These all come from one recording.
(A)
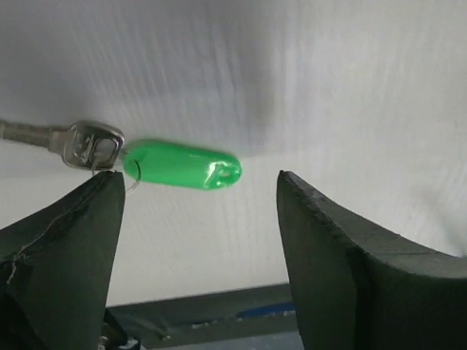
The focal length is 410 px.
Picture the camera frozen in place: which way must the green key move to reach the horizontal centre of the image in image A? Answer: Right
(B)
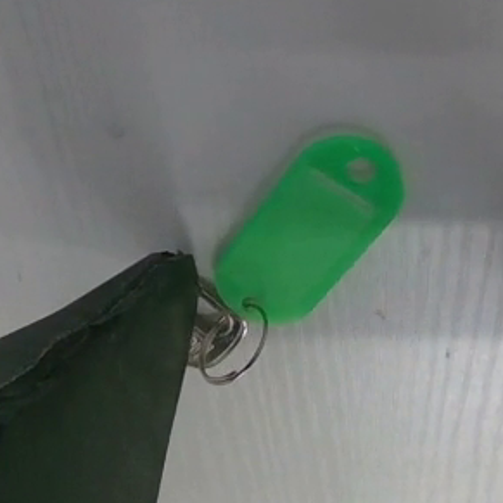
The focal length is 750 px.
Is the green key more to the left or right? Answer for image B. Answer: Right
